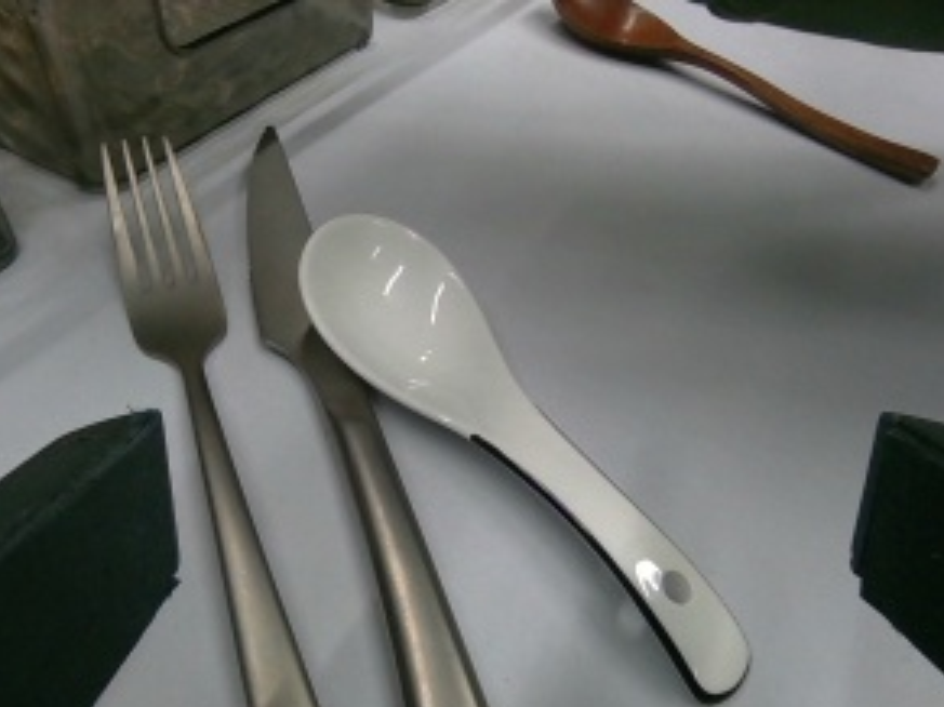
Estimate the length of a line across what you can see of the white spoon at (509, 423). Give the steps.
Actual size ≈ 13.4 cm
Edge pixels: (317, 231), (748, 662)
Apparent size = √((748 − 317)² + (662 − 231)²) = 610 px
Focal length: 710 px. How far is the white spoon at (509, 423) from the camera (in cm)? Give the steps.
Depth = focal length × actual size / apparent size = 710 × 13.4 / 610 = 15.6 cm
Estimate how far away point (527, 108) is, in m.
0.276
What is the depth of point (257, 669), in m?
0.124
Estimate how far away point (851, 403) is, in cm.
18.9
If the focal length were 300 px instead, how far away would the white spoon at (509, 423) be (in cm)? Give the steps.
Depth = focal length × actual size / apparent size = 300 × 13.4 / 610 = 6.6 cm
